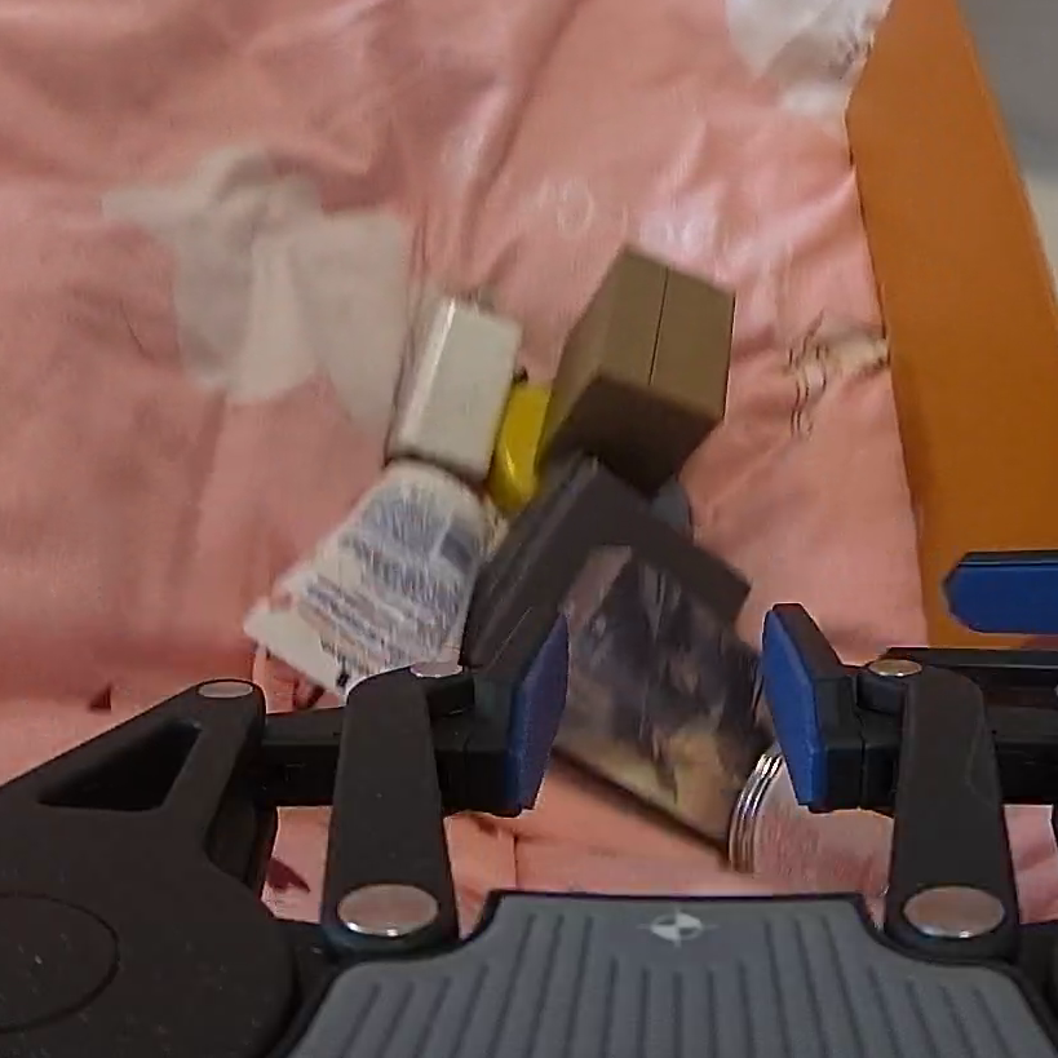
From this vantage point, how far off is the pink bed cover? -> 308 mm
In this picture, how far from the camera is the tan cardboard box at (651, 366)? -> 299 mm
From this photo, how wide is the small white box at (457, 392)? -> 37 mm
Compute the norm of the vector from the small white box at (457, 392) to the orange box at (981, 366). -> 177 mm
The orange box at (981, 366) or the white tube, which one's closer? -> The white tube
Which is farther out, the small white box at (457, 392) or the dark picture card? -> The small white box
